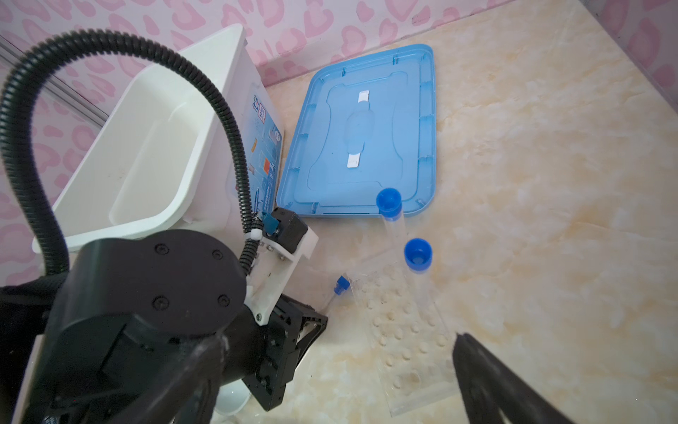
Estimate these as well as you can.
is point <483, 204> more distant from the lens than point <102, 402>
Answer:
Yep.
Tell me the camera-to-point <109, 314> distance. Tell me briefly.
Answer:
Somewhere near 0.090 m.
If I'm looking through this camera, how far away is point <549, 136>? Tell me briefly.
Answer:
It's roughly 0.301 m from the lens.
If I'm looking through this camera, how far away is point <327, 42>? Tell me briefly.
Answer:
The camera is 0.538 m from point <327, 42>.
